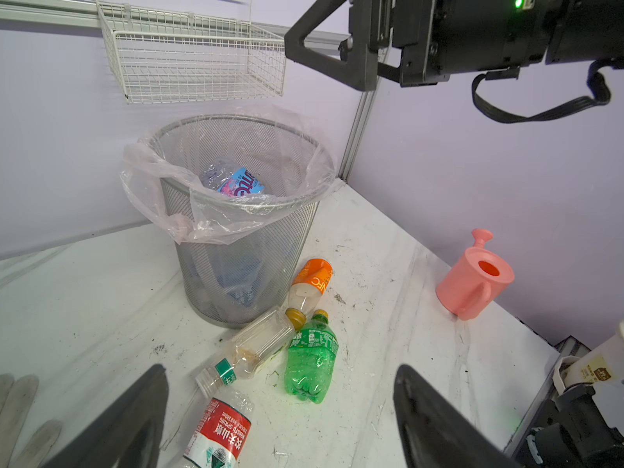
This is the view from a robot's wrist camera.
To close the horizontal gap between the orange-labelled bottle at [313, 280] and the gripper by moving only the orange-labelled bottle at [313, 280], should it be shifted left or right?
A: right B: left
B
Should a stitched panorama frame go on the right or left edge to reveal more space on the side of the gripper opposite the orange-labelled bottle at [313, 280]?
A: right B: left
B
